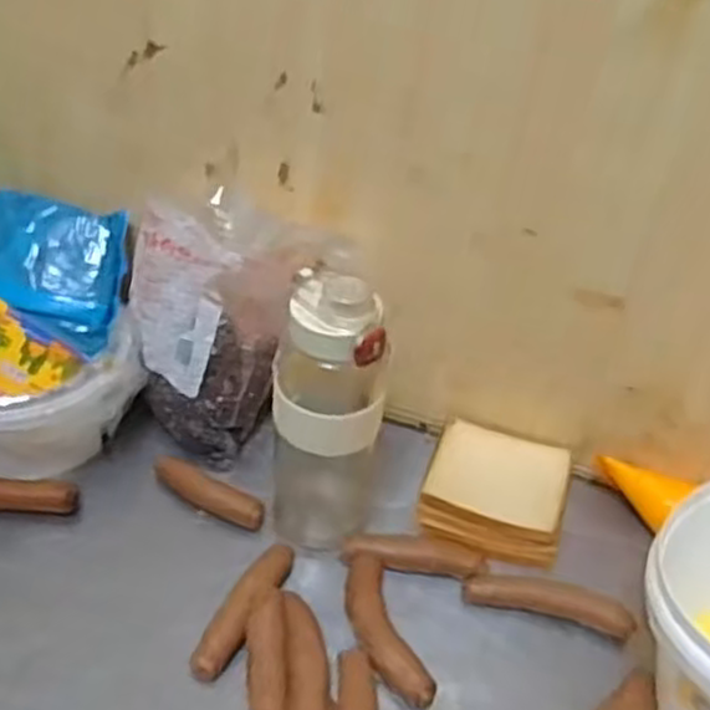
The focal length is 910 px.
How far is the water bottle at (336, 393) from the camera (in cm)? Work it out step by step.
Opposite edges: (340, 271), (313, 553)
Actual span ≈ 23.3 cm
Span in pixels = √((340 − 313)² + (553 − 271)²) = 283 px
Distance from the camera = focal length × actual span / span in pixels = 910 × 23.3 / 283 = 74.9 cm
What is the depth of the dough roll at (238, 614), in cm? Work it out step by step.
Opposite edges: (284, 546), (195, 679)
Actual span ≈ 13.1 cm
Span in pixels = √((284 − 195)² + (679 − 546)²) = 160 px
Distance from the camera = focal length × actual span / span in pixels = 910 × 13.1 / 160 = 74.5 cm
